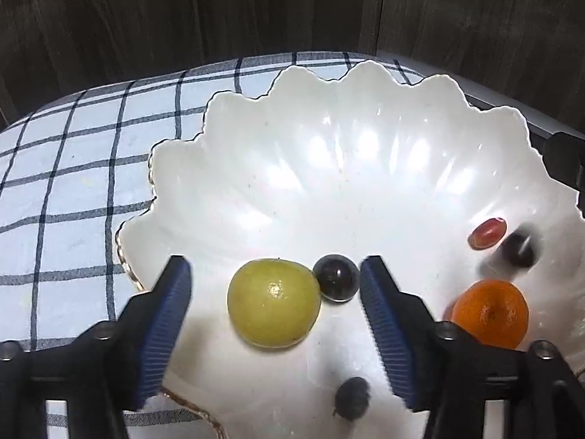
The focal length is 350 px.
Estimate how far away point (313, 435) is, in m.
0.141
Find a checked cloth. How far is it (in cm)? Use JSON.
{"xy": [18, 257], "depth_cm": 21.4}
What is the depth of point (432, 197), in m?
0.248
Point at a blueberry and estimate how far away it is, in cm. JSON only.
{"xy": [337, 275], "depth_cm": 18.4}
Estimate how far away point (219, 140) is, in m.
0.236
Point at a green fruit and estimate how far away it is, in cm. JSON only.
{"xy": [274, 296], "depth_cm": 15.6}
